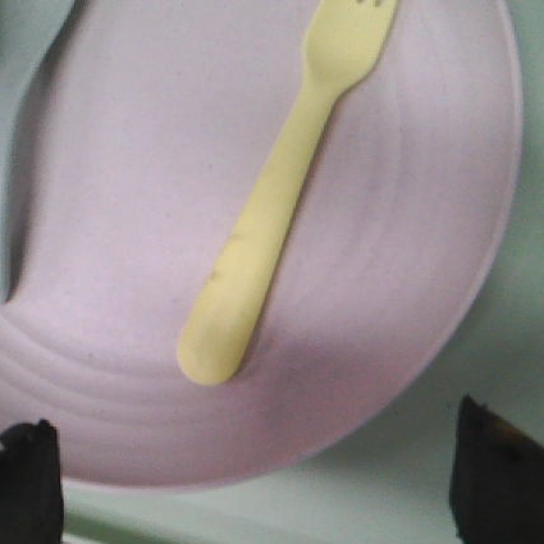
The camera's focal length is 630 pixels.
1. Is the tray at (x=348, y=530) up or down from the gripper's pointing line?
down
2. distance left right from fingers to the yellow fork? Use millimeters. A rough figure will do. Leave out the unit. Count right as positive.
31
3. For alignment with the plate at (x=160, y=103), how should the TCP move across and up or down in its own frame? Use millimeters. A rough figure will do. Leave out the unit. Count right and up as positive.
[-32, 55]
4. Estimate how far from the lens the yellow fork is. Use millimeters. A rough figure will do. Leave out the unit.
214
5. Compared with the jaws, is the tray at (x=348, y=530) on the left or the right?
right
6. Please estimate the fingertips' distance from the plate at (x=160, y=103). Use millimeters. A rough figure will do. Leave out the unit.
145
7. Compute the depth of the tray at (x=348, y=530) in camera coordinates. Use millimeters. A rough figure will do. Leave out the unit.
215
